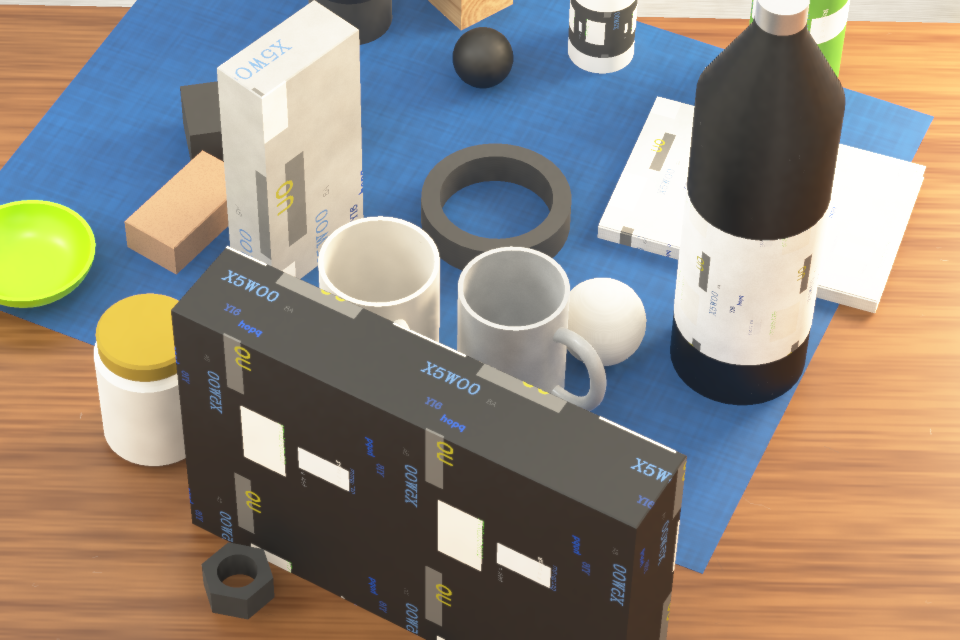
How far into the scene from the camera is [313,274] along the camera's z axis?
6.194 ft

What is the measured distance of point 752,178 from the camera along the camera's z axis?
5.461 feet

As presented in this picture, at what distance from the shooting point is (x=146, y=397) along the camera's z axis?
1.723m

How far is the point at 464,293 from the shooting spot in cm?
176.6

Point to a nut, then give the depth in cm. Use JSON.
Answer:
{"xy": [238, 565], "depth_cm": 172.0}

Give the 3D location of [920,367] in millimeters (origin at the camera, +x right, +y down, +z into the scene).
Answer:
(285, 31, 1843)

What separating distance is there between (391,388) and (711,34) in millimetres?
581

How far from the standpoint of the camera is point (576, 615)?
62.69 inches

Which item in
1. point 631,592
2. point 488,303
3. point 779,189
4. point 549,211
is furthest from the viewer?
point 549,211

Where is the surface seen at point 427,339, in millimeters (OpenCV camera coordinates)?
(-29, 11, 1589)

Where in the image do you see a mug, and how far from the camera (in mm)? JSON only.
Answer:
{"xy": [523, 301], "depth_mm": 1805}

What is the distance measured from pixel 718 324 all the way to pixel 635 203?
0.177 m

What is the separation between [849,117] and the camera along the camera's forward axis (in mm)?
1993

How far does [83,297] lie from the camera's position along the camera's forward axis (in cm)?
187.1

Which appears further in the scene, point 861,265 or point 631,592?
point 861,265

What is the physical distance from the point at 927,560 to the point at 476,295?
12.73 inches

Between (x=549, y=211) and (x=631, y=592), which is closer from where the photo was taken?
(x=631, y=592)

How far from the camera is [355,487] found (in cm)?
162.4

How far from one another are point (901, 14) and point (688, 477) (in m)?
1.365
